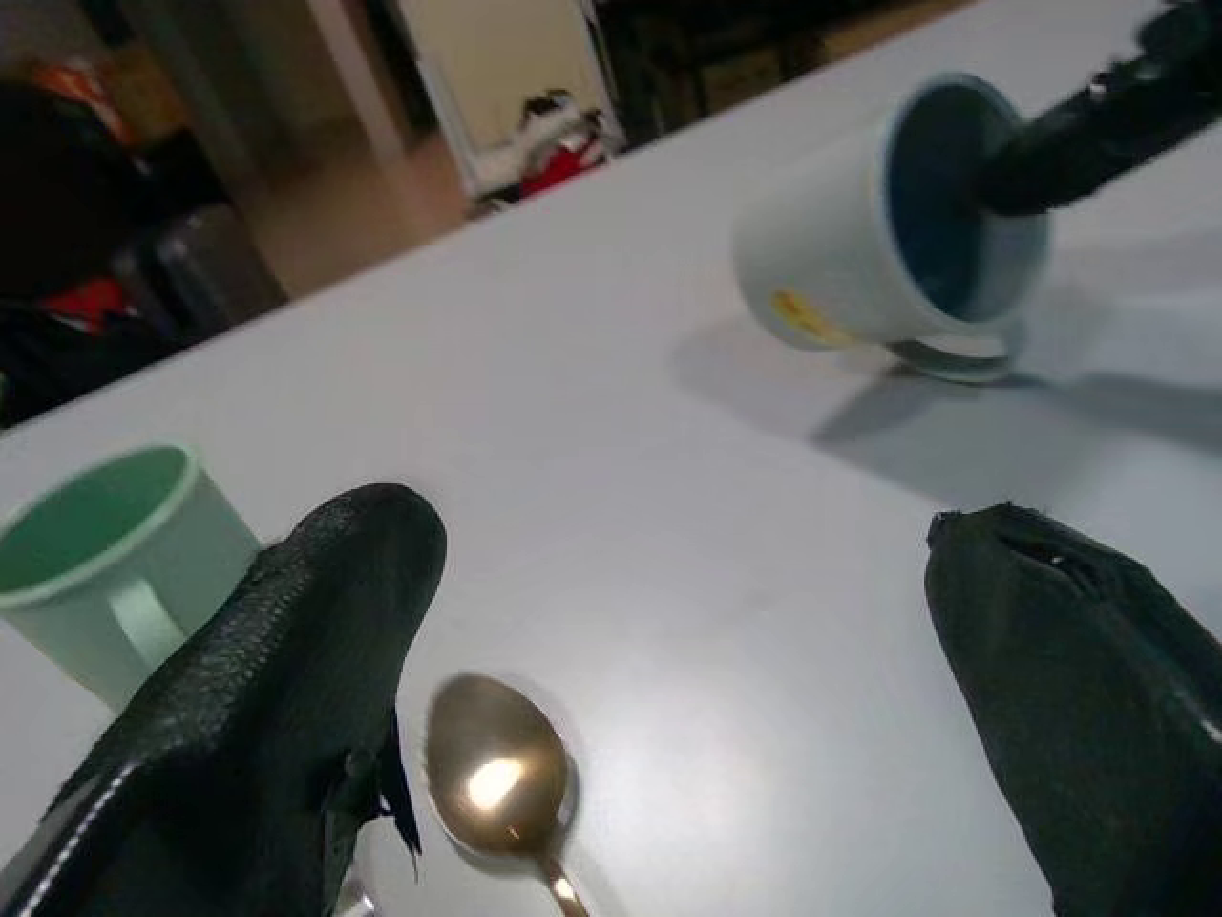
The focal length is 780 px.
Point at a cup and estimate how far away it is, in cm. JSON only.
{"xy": [871, 247], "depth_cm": 23.4}
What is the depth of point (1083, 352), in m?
0.30
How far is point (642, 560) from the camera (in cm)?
27.7
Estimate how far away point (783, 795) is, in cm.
19.9
